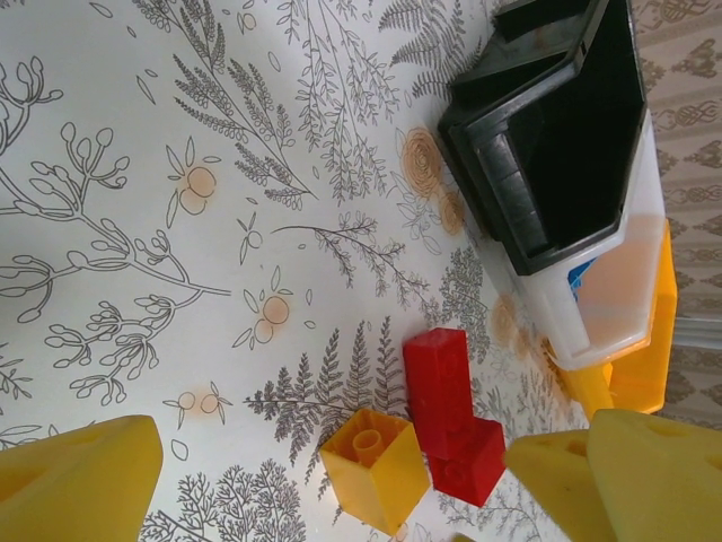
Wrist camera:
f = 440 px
> Is the black container at (539, 127) farther from the left or right edge of the photo?
left
> Would cropping away the left half of this picture keep the part of the black container at (539, 127) in view?
yes
